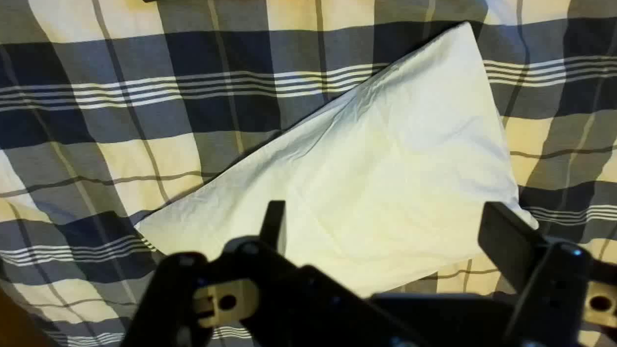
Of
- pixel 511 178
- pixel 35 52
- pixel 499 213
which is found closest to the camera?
pixel 499 213

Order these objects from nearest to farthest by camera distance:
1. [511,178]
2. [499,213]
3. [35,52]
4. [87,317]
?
[499,213] < [35,52] < [511,178] < [87,317]

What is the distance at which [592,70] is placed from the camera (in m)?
0.550

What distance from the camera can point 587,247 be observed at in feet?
2.503

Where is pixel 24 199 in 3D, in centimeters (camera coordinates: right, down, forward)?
(-52.5, 4.7, 67.5)

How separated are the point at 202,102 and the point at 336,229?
30.8 cm

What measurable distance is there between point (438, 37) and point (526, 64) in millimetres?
151

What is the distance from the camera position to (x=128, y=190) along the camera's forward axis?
66.7 centimetres

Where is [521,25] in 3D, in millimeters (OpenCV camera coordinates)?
(302, -210, 511)

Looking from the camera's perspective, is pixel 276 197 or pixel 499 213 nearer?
pixel 499 213

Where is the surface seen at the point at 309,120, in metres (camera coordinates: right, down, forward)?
(0.002, -0.084, 0.575)

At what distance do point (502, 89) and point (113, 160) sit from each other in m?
0.652

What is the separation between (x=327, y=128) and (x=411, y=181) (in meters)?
0.164

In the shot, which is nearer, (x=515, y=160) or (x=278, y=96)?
(x=278, y=96)

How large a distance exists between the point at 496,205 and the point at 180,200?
0.615 metres

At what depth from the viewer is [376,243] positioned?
66.1 cm

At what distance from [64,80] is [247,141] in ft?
0.939

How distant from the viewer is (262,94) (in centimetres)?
56.6

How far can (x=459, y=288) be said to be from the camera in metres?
0.831

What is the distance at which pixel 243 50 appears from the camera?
1.743ft

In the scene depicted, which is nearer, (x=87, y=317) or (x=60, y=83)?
(x=60, y=83)

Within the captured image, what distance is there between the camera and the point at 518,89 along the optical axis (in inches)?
22.17

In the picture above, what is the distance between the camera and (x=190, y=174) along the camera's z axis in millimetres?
647
